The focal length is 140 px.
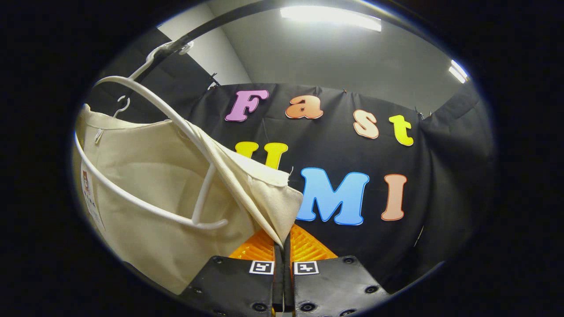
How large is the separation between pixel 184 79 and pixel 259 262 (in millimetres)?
1382

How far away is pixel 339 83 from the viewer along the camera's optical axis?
6.839 ft

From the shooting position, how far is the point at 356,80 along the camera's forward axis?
1.846 metres

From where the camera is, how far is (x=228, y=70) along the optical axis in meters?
1.642

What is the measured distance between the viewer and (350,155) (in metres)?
0.740

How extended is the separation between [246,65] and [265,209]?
3.007 meters

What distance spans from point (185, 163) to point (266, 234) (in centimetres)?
12.6

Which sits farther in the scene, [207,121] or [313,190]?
[207,121]

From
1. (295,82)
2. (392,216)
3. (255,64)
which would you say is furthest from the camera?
(295,82)

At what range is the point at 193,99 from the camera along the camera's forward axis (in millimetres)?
955

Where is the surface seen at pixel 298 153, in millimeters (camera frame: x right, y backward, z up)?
(91, -802, 53)

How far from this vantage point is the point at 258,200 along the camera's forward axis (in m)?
0.114

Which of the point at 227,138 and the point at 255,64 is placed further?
the point at 255,64

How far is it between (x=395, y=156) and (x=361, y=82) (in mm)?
2090

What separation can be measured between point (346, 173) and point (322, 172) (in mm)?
134

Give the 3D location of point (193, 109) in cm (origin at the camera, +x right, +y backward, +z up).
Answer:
(-79.2, -98.2, 52.7)

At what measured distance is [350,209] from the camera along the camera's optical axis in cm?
62.9

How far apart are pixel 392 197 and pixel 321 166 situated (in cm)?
48.9

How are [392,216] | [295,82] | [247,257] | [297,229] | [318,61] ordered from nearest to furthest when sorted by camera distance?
1. [247,257]
2. [297,229]
3. [392,216]
4. [318,61]
5. [295,82]

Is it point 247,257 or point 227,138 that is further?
point 227,138

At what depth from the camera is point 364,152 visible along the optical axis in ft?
2.393

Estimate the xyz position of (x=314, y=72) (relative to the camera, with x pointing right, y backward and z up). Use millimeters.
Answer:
(579, -1992, 1831)

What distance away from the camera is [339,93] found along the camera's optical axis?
0.933 metres
